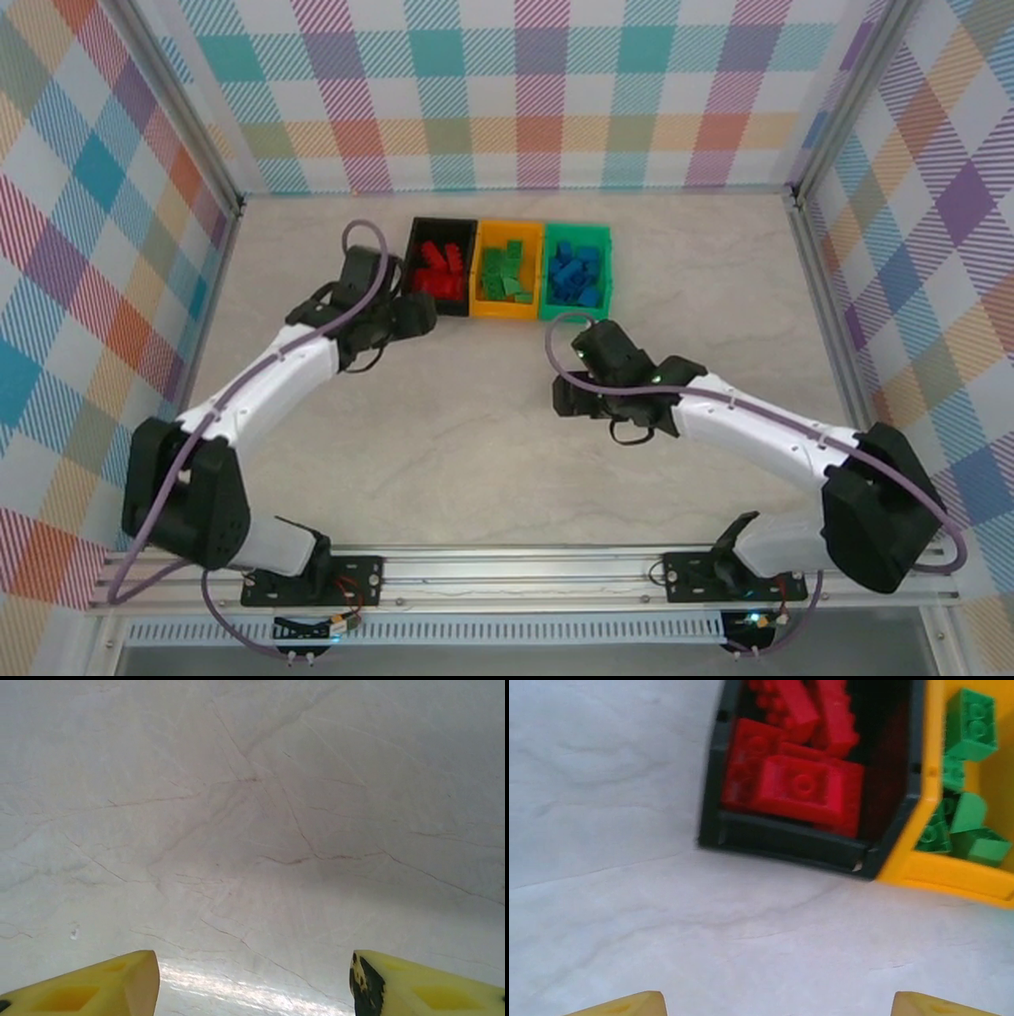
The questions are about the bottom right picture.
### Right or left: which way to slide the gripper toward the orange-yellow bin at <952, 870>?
right

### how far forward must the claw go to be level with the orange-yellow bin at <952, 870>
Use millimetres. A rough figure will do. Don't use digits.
one hundred thirty-seven millimetres

